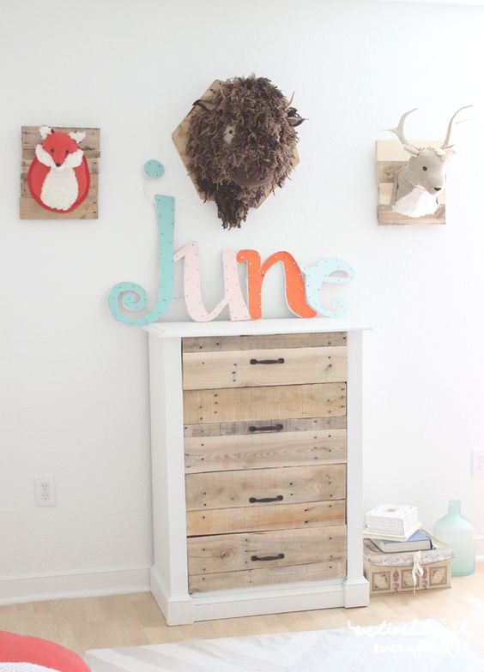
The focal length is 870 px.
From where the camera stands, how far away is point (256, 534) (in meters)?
2.98

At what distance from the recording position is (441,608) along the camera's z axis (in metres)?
3.05

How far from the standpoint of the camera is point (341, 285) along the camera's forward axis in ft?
11.2

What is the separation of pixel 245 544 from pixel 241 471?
0.83 ft

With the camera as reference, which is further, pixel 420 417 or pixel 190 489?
pixel 420 417

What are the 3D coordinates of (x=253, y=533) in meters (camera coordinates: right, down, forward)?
(0.04, 0.68, 2.98)

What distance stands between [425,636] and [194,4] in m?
2.36

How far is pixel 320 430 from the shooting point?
301cm

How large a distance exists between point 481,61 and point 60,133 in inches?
66.8

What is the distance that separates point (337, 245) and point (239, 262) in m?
0.40

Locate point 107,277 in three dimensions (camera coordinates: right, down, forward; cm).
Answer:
(-50, -22, 321)

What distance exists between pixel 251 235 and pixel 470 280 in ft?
3.09

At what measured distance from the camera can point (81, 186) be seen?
123 inches

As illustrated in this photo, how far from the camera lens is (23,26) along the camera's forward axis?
3.08 metres

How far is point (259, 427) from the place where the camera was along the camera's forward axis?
9.73 feet

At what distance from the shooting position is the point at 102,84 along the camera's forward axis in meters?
3.15

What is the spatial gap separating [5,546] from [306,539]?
3.63 ft

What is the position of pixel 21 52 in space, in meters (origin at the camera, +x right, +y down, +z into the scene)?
(-0.78, -1.01, 3.08)

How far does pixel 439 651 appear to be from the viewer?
106 inches

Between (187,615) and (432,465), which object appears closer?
(187,615)
